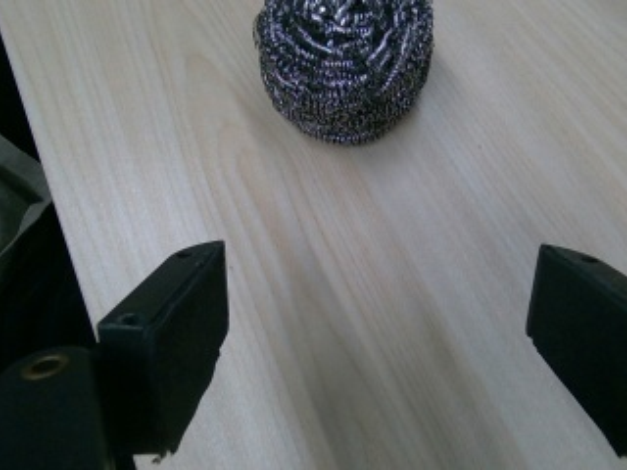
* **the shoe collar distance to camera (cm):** no shoe collar visible
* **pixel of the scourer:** <343, 63>
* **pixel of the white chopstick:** not visible
